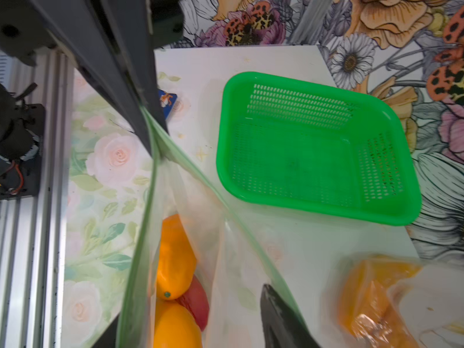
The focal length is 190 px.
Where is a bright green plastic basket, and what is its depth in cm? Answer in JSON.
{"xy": [313, 150], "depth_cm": 45.7}
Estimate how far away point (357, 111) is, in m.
0.426
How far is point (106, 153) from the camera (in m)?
0.409
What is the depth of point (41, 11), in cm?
7.1
